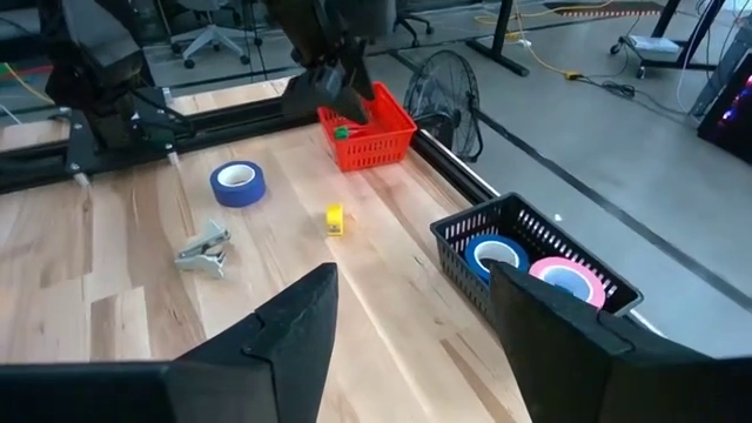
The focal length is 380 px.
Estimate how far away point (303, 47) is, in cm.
36.4
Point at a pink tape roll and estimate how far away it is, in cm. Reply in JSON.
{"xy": [557, 270], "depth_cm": 33.1}
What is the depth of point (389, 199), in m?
0.47
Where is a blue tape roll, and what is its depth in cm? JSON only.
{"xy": [239, 187], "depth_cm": 44.1}
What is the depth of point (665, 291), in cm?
144.4
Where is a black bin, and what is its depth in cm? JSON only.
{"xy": [505, 216], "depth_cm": 40.8}
